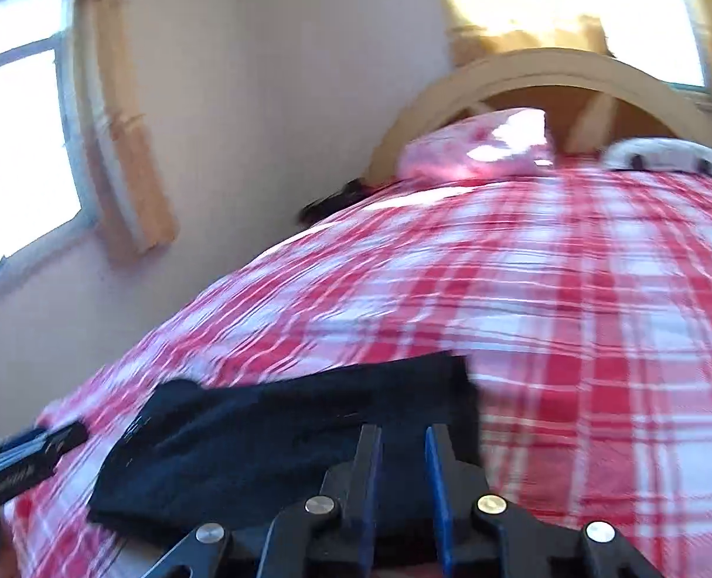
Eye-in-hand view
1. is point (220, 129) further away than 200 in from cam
No.
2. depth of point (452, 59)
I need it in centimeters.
146.6 cm.
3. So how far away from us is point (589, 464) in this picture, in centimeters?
15.1 cm.
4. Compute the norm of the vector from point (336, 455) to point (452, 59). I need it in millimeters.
1831 mm.
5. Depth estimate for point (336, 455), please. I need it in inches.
7.6 in.
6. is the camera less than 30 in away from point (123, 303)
No.
